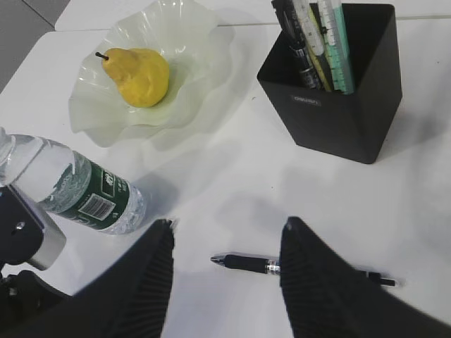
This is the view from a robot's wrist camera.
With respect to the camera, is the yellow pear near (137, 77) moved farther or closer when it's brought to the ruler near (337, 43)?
Closer.
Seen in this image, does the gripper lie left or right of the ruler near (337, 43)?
Left.
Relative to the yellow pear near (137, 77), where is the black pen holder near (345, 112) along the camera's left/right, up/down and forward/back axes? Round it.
Right: 18 cm / down: 6 cm / back: 18 cm.
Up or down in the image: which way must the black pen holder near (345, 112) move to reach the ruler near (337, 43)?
Up.
